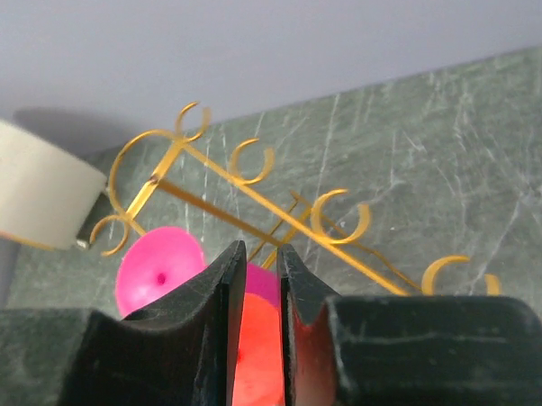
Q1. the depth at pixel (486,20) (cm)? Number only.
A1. 50.8

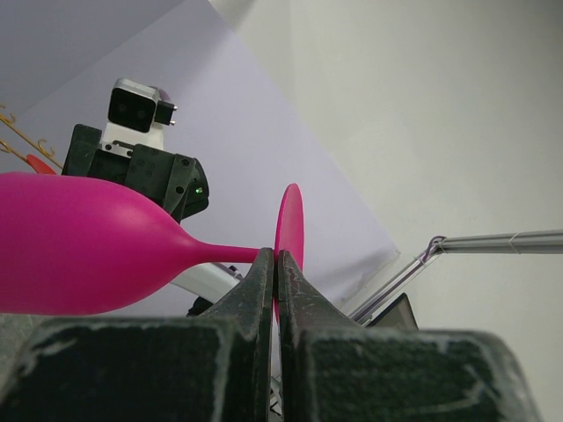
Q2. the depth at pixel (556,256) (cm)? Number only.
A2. 117.7

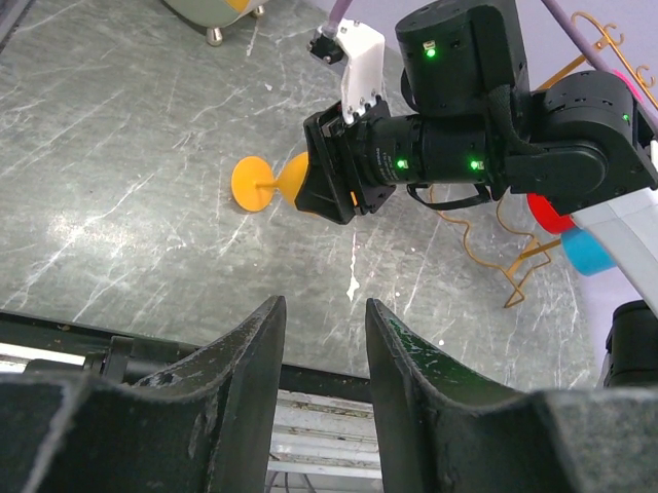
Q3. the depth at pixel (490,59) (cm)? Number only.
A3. 23.8

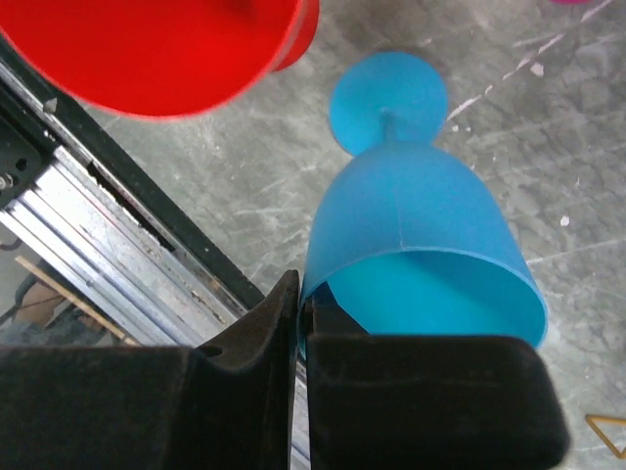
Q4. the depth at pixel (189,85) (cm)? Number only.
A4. 12.5

